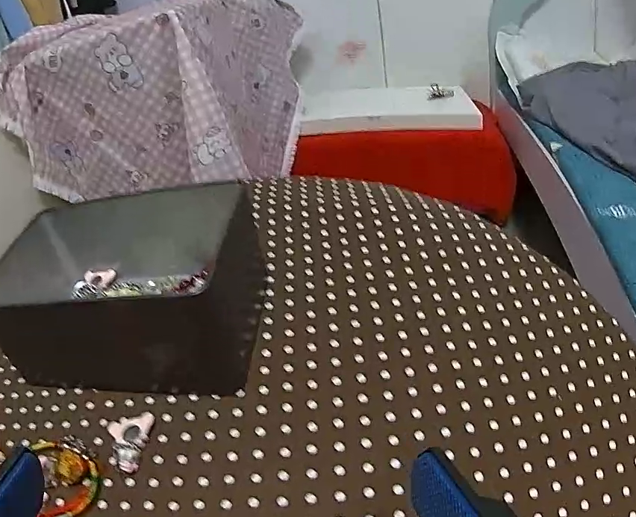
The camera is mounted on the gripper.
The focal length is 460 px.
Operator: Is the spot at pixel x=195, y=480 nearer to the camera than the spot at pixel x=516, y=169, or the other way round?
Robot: The spot at pixel x=195, y=480
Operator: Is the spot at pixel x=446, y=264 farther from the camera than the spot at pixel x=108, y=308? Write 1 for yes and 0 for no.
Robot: 1
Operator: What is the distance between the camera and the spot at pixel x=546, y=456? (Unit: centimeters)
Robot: Roughly 17.1cm
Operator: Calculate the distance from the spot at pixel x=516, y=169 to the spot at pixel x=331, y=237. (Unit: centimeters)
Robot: Roughly 125.8cm
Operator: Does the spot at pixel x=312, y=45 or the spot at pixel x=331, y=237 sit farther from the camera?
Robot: The spot at pixel x=312, y=45
